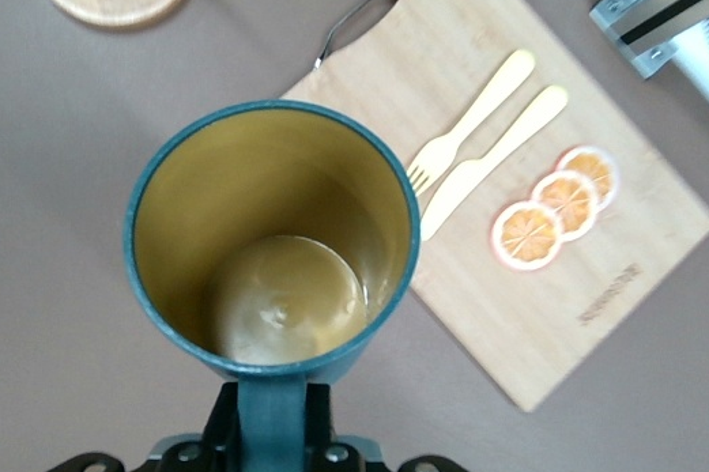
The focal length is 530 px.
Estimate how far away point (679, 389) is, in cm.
46.1
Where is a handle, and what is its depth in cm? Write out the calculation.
Position in the image: (513, 72)
Opposite edges: (452, 133), (532, 53)
Size in pixels = √((532 − 452)² + (133 − 53)²) = 113 px
Real size ≈ 9.8 cm
Depth = focal length × real size / size in pixels = 530 × 9.8 / 113 = 46.0 cm
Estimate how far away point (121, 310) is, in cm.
42.4
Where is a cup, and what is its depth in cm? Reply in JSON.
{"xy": [271, 219], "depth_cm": 20.1}
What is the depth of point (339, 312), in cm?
20.7
